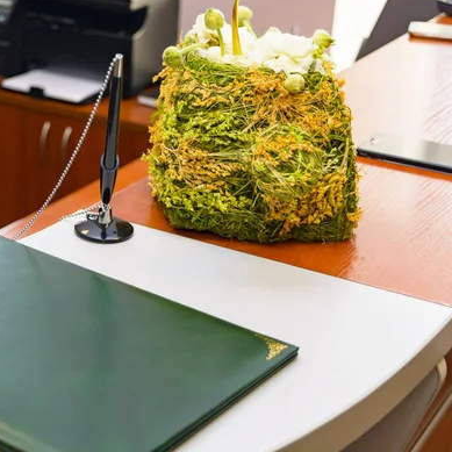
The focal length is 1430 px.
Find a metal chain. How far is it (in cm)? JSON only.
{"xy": [74, 155], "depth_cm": 145.1}
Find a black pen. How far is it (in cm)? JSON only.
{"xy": [112, 131], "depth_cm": 137.7}
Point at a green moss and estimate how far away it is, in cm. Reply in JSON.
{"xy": [253, 153], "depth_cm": 134.7}
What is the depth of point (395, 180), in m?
1.496
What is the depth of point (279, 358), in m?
1.207
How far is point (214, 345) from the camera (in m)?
1.221
